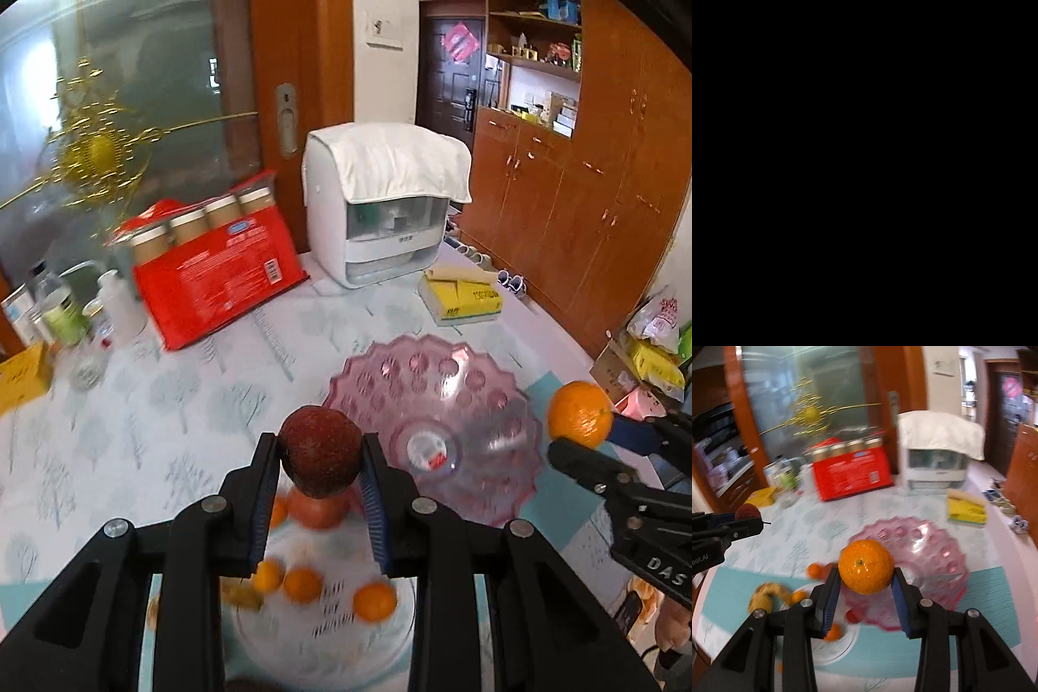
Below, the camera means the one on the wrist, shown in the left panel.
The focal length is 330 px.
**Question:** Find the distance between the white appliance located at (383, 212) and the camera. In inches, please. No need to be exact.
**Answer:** 21 in

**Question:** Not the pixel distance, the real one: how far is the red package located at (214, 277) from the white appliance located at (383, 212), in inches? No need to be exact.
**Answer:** 12 in

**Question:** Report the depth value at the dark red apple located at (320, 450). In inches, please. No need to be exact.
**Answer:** 4 in

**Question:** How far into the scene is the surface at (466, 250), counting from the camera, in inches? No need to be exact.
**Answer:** 84 in

